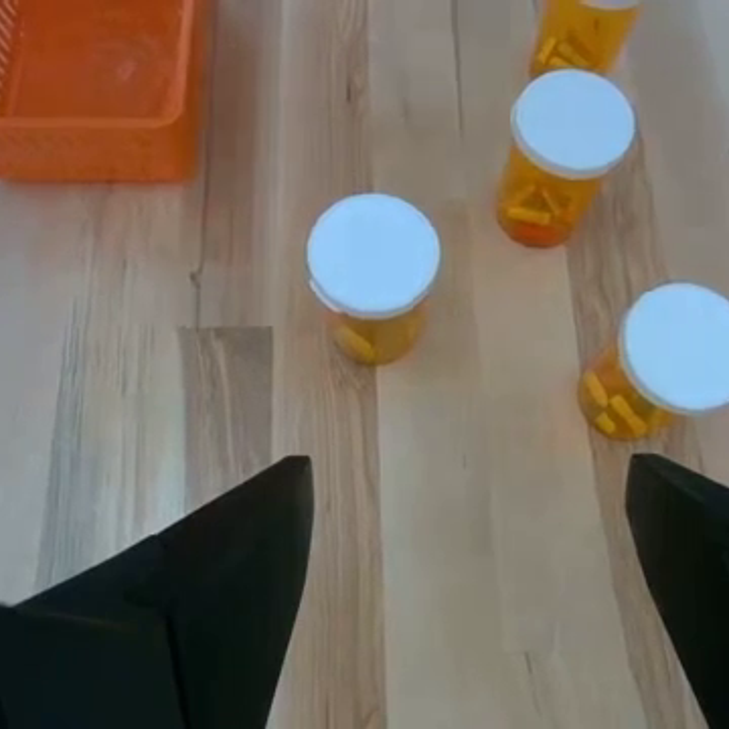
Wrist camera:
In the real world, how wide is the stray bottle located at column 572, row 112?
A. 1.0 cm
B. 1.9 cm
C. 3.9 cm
C

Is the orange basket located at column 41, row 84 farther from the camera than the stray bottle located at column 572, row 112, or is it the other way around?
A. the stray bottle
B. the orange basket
B

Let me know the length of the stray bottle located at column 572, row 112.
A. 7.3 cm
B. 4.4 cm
A

